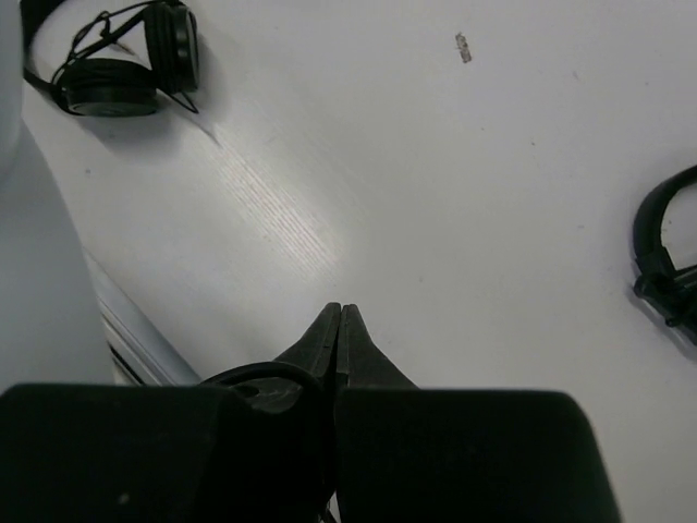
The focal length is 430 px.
<question>Guess how far the spot at x=630, y=156 is from the lens.</question>
<answer>410 mm from the camera.</answer>
<question>depth check: the spot at x=255, y=92 vs the spot at x=109, y=86, which is farther</question>
<answer>The more distant is the spot at x=255, y=92.</answer>
<question>Looking at this photo, what's the depth of the spot at x=65, y=287?</question>
<answer>The depth is 360 mm.</answer>
<question>how far is the spot at x=65, y=287 from the spot at x=255, y=92 in real life</question>
<answer>It comes to 238 mm.</answer>
